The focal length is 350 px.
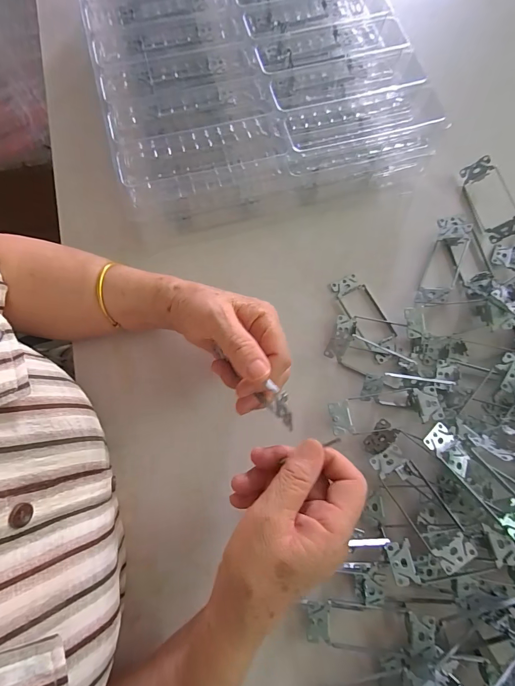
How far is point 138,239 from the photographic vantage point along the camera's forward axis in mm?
403

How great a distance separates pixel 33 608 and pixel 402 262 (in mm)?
439

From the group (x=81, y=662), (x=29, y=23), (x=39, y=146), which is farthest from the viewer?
(x=39, y=146)

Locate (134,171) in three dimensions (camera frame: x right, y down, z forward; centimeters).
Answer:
(-12.9, -17.9, 36.0)

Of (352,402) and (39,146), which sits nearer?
(352,402)

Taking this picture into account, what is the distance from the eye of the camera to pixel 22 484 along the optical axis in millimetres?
197

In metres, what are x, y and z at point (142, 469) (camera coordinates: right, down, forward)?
(-0.116, 0.128, 0.348)

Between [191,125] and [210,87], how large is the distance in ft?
0.178

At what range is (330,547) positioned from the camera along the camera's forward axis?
220mm

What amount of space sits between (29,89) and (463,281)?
0.773m

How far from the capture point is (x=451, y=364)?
0.369 metres

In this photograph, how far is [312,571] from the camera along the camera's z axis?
0.215 meters

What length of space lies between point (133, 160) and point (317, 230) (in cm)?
21.6

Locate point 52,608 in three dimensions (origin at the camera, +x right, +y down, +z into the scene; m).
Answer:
(-0.112, 0.145, 0.189)

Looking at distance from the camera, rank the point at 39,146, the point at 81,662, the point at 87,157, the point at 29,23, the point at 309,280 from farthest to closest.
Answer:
the point at 39,146
the point at 29,23
the point at 87,157
the point at 309,280
the point at 81,662

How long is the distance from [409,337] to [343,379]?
0.278 feet

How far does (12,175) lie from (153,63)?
1.776 feet

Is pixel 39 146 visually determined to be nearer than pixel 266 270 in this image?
No

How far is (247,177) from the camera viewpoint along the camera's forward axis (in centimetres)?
36.2

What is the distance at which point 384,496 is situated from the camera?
1.090 feet

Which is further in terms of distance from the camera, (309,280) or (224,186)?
(309,280)

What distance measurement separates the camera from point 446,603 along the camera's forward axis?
1.007 ft

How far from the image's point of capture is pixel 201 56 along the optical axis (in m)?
0.399
